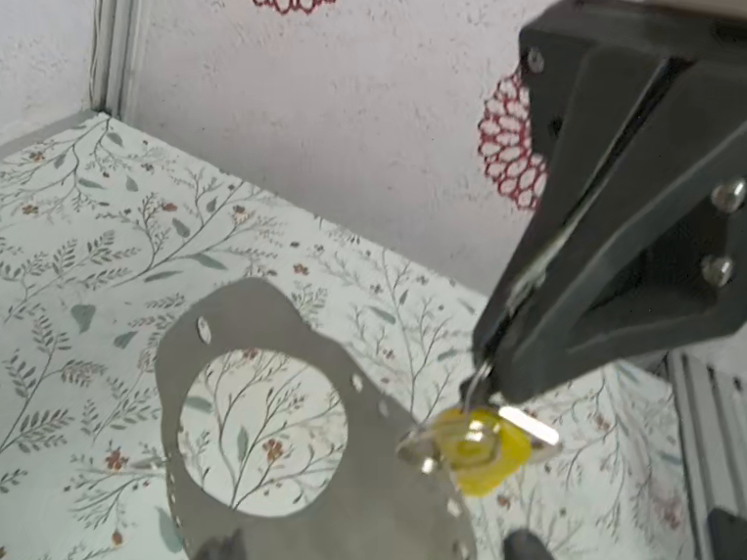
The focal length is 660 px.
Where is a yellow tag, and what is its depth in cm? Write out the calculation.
Position in the image: (488, 445)
Endpoints: (445, 464), (513, 424)
Apparent span = √((513 - 445)² + (464 - 424)²) = 79 px
Actual span ≈ 1.7 cm
Distance from the camera = focal length · actual span / apparent span = 660 · 1.7 / 79 = 14.2 cm
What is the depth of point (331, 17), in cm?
73.7
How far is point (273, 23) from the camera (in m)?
0.763
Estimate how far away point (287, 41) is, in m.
0.765
